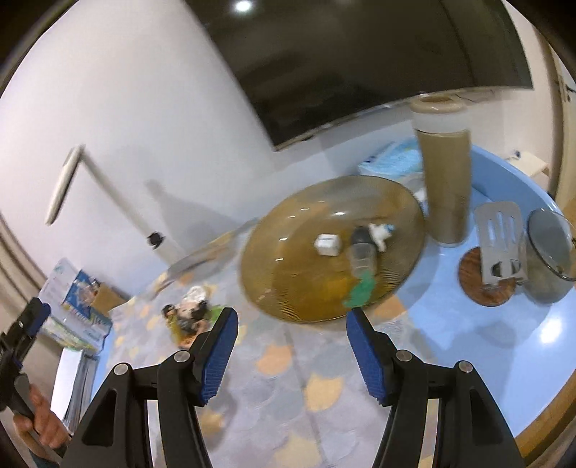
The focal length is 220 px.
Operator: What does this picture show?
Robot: A brown round dish holding a few small objects sits on a pale surface, with a tall tan cylinder, a blue area and other small items around it, and dark gripper fingers at the bottom edge.
Operator: The point at (195, 309) — depth, in inches? Use a full sentence.
Robot: From the viewpoint of this photo, the point at (195, 309) is 14.6 in away.
Operator: what depth is the tall brown tumbler at (446, 180) at
I need it in inches. Use a full sentence.
Robot: Looking through the camera, the tall brown tumbler at (446, 180) is about 7.8 in away.
Operator: Between the point at (479, 285) and the spot at pixel (269, 318), which is nearer the lens? Use a full sentence.
Robot: Looking at the spot at pixel (269, 318) and the point at (479, 285), what sits nearer the lens is the point at (479, 285).
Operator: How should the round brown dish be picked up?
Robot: Grip it by the rim and keep it level so the things inside don't spill out.
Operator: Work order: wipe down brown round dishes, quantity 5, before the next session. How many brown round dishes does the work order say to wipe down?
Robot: 5 dishes
